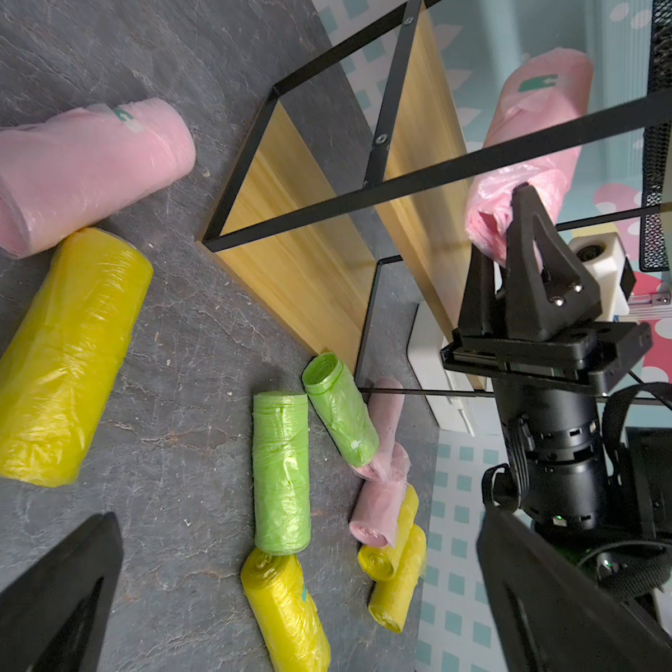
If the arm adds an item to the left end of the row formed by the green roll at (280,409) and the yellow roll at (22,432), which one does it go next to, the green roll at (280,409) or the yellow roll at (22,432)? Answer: the yellow roll
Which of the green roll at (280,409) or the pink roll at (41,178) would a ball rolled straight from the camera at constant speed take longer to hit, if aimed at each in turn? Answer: the green roll
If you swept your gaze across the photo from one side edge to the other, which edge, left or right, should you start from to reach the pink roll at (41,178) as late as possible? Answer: right
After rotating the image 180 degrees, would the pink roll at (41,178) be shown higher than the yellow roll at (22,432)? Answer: no
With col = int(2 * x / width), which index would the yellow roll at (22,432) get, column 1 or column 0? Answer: column 0
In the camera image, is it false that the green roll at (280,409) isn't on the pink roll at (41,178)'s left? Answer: no
